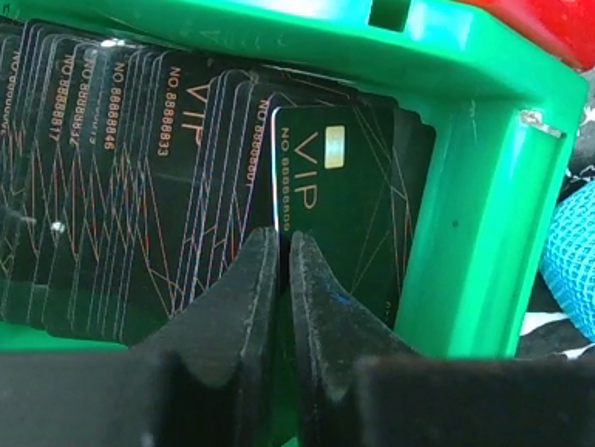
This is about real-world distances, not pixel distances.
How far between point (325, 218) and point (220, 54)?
5.6 cm

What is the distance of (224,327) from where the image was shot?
0.087 metres

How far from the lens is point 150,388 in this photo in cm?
3.9

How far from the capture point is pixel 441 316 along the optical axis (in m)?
0.160

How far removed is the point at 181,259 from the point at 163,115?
0.138 ft

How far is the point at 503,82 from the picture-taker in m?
0.124

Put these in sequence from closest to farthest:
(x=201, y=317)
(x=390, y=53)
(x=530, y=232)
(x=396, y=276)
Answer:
(x=201, y=317), (x=390, y=53), (x=530, y=232), (x=396, y=276)

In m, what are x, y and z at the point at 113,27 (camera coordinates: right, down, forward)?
(-0.054, -0.057, 0.172)

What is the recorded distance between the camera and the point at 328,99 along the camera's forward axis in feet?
0.560

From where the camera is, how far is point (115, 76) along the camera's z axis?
0.561 ft

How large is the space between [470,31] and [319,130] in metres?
0.050

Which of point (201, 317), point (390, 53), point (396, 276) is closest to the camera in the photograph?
point (201, 317)

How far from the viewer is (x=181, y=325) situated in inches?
3.46

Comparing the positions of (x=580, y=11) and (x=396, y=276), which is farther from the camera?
(x=396, y=276)

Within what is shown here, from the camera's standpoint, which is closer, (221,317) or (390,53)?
(221,317)

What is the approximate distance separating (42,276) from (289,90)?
3.62 inches

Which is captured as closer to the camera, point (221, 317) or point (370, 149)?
point (221, 317)

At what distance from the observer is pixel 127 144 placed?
17.3cm

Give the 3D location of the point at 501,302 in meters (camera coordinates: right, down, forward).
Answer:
(0.052, 0.020, 0.157)

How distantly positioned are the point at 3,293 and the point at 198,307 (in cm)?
11.4

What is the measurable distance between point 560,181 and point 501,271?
1.12 inches

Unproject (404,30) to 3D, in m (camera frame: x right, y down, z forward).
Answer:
(0.020, -0.036, 0.109)

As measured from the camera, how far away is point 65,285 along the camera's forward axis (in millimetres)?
181
